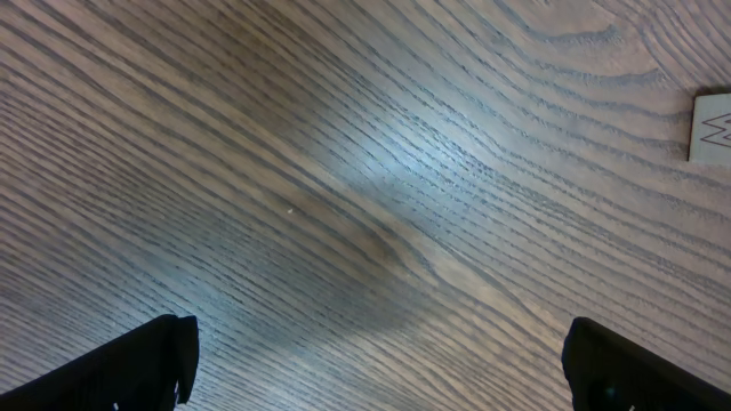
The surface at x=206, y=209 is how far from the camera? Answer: 0.150 m.
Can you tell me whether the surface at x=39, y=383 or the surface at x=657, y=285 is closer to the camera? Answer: The surface at x=39, y=383.
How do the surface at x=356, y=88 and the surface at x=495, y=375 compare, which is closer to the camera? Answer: The surface at x=356, y=88.
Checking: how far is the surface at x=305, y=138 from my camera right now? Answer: 0.151 m.
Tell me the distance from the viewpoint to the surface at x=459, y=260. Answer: 0.170 m.
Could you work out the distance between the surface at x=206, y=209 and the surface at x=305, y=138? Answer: 0.050 m.
